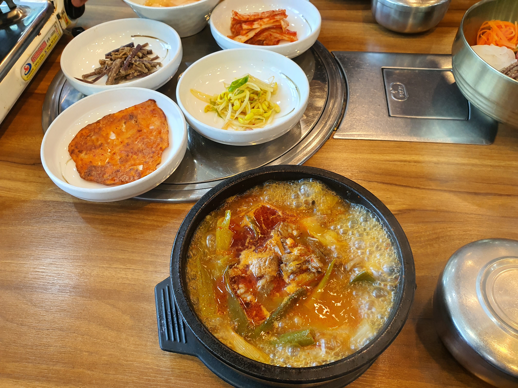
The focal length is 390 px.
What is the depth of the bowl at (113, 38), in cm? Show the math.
Endpoints: (60, 60), (181, 50)
Real size ≈ 15.1 cm
Apparent size = √((181 − 60)² + (60 − 50)²) = 121 px
Depth = focal length × real size ÷ apparent size = 390 × 15.1 ÷ 121 = 48.7 cm
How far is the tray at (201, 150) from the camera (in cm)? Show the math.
Endpoints: (43, 132), (324, 48)
Real size ≈ 36.9 cm
Apparent size = √((324 − 43)² + (132 − 48)²) = 293 px
Depth = focal length × real size ÷ apparent size = 390 × 36.9 ÷ 293 = 49.1 cm
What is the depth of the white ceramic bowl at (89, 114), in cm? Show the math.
Endpoints: (42, 144), (187, 144)
Real size ≈ 14.9 cm
Apparent size = 187 − 42 = 145 px
Depth = focal length × real size ÷ apparent size = 390 × 14.9 ÷ 145 = 40.1 cm
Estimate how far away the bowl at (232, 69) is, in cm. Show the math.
Endpoints: (176, 96), (309, 96)
Real size ≈ 15.0 cm
Apparent size = 309 − 176 = 133 px
Depth = focal length × real size ÷ apparent size = 390 × 15.0 ÷ 133 = 44.0 cm
